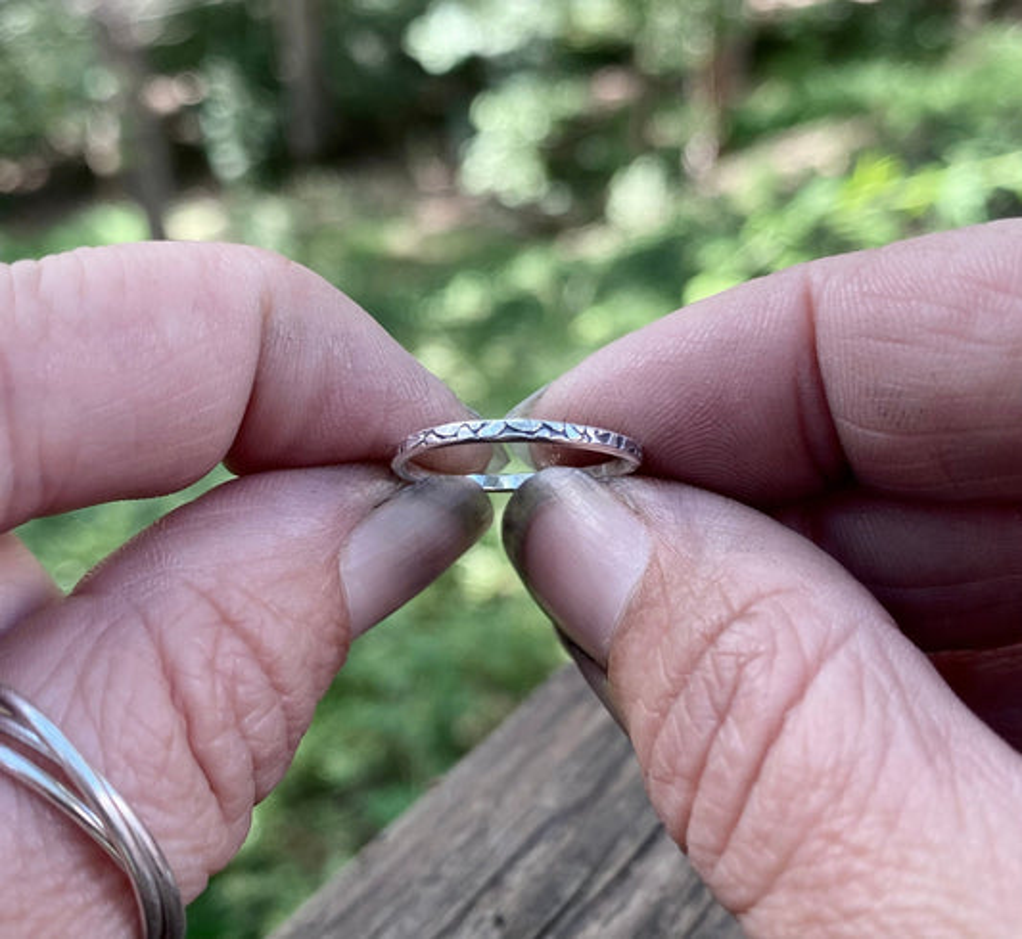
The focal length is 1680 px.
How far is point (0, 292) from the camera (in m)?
0.12
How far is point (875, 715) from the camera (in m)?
0.11
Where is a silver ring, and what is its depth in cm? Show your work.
Pixel: (512, 435)
Edges: (397, 451), (641, 447)
Apparent size = sqrt((641 - 397)**2 + (451 - 447)**2) = 244 px
True size ~ 1.9 cm
Distance from the camera = focal length * true size / apparent size = 1680 * 1.9 / 244 = 13.1 cm
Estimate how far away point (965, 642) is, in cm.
15.1
